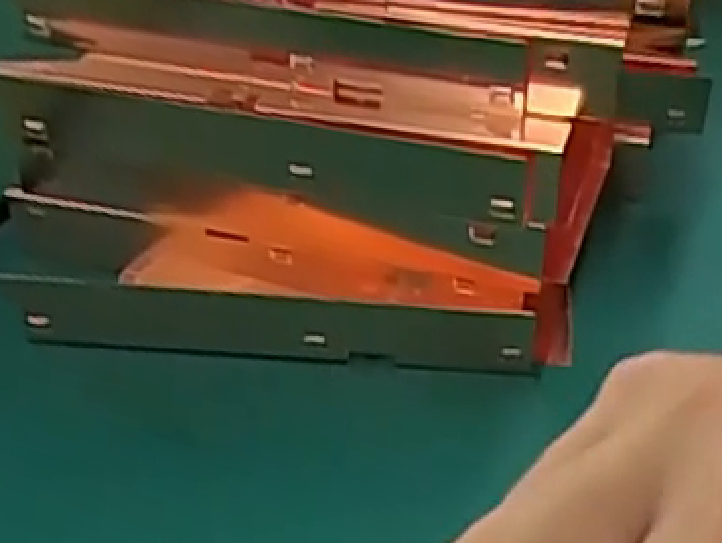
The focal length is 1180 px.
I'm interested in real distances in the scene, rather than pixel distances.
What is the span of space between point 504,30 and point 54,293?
0.485ft

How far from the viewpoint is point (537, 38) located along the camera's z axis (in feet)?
1.03

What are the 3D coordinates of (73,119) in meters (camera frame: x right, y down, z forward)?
(-0.081, -0.043, 0.347)

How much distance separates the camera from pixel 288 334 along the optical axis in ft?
1.14

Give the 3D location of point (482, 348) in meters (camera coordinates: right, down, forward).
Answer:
(0.035, 0.022, 0.341)

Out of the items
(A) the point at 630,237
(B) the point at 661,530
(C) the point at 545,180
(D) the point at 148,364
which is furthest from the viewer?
(A) the point at 630,237

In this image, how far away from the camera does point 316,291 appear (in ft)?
1.23

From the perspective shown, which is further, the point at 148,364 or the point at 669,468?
the point at 148,364

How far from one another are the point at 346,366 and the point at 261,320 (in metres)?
0.03

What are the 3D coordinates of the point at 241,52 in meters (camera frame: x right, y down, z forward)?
(-0.034, -0.063, 0.348)

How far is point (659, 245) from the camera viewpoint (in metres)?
0.42

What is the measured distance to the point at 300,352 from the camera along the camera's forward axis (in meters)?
0.35

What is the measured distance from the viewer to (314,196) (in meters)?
0.34

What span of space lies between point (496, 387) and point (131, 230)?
0.12m

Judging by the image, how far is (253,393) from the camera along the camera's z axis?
1.159 ft

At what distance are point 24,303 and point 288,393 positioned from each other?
0.263 ft

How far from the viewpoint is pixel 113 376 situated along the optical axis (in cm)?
35.3

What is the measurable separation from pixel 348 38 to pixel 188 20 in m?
0.05

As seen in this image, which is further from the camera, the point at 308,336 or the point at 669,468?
the point at 308,336

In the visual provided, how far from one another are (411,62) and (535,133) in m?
0.04

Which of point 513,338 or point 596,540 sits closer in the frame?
point 596,540

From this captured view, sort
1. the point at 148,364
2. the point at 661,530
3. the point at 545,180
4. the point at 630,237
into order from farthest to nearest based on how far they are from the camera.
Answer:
the point at 630,237 > the point at 148,364 > the point at 545,180 > the point at 661,530

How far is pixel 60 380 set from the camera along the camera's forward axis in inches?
13.81
